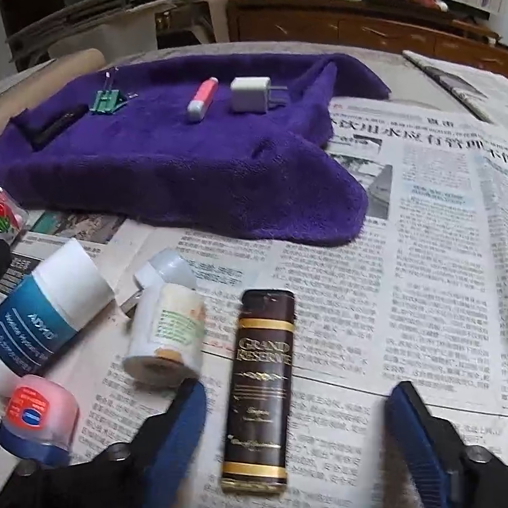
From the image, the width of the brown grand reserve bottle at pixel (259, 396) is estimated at 2.1 cm.
